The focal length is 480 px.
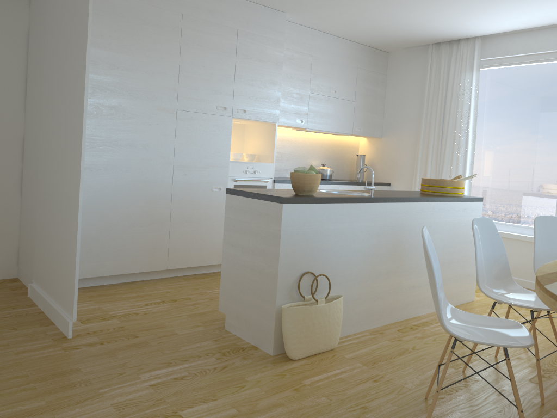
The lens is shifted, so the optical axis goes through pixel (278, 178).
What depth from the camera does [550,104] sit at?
5.01 m

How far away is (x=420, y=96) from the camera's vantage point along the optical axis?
6092 millimetres

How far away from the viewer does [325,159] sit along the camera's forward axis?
21.1ft

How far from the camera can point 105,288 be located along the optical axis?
4.00 m

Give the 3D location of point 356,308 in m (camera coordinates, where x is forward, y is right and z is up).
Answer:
(3.34, 0.54, -0.90)

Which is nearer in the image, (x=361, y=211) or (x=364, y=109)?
(x=361, y=211)

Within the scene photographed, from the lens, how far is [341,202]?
10.4 feet

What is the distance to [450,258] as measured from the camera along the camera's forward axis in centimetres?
409

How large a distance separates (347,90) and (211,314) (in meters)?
3.53

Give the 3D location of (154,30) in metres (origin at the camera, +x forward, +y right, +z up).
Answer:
(4.13, -1.06, 1.27)

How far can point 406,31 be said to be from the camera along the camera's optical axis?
5.42 meters

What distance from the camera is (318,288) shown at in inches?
121

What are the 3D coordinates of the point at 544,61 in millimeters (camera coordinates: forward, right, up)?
(5045, 2790, 1229)

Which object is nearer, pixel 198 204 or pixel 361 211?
pixel 361 211

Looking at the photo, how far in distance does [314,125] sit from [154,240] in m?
2.40

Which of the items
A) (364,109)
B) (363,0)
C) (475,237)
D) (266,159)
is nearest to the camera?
(475,237)

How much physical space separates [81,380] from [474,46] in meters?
5.16

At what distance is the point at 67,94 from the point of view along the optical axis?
10.2ft

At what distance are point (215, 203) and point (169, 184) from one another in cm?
53

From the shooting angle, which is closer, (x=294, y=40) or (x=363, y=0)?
(x=363, y=0)

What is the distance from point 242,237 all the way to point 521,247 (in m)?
3.45

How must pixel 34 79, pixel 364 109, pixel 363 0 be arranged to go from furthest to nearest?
pixel 364 109
pixel 363 0
pixel 34 79

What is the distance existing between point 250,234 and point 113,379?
112cm
